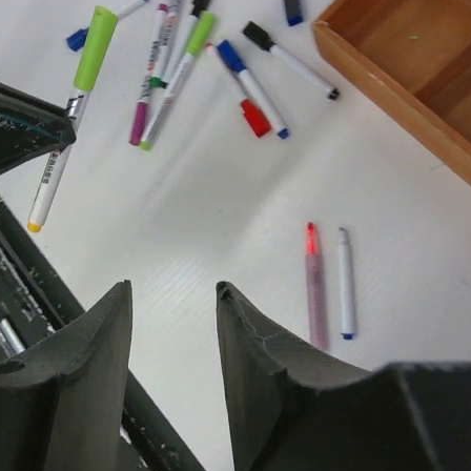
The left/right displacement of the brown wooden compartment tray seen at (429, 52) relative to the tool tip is 0.184 meters to the right.
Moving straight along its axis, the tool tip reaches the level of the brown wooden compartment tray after 0.210 meters.
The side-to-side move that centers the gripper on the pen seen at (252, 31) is 0.066 meters to the right.
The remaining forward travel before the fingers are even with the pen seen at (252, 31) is 0.279 meters.
